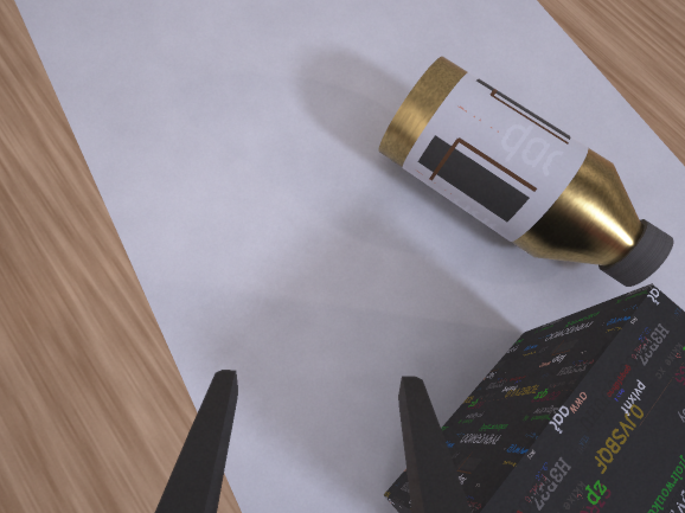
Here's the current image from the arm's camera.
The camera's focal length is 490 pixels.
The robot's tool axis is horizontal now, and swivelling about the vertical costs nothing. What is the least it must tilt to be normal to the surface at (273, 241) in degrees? approx. 90°
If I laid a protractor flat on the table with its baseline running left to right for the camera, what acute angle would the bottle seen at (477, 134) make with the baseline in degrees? approx. 36°
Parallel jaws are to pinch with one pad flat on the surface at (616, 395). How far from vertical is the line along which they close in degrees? approx. 0°
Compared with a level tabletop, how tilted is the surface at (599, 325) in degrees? approx. 90°
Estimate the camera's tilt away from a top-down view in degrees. approx. 21°
